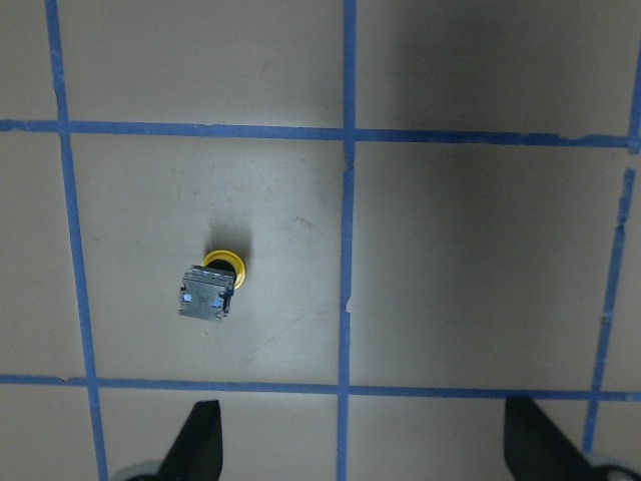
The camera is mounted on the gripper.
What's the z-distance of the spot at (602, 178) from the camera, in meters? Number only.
0.366
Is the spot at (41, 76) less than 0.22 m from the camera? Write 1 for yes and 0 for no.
0
